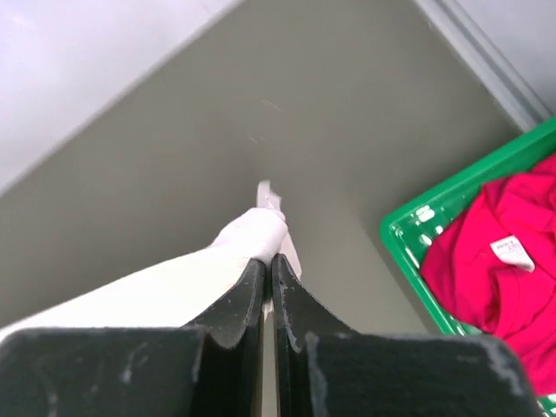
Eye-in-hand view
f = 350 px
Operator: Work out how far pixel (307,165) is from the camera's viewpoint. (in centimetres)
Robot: Close to 43.5 cm.
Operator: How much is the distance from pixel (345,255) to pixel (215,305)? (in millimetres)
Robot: Just about 335 mm.
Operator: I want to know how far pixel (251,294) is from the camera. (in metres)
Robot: Maybe 0.097 m.
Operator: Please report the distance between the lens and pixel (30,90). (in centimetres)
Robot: 44.7 cm, roughly.
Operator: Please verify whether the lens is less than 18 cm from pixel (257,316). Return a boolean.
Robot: True
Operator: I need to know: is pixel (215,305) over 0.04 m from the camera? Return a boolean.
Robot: True
